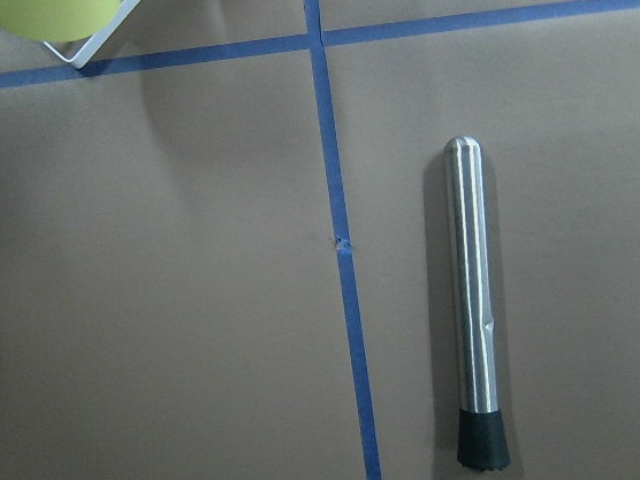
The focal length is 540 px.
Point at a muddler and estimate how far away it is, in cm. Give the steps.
Position in the image: (474, 307)
Edge pixels: (470, 137), (484, 471)
Size in pixels = √((484 − 470)² + (471 − 137)²) = 334 px
Actual size ≈ 21.1 cm
Distance = focal length × actual size / size in pixels = 540 × 21.1 / 334 = 34.1 cm
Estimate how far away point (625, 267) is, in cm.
35.6
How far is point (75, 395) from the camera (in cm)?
34.8
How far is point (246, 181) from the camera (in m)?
0.35
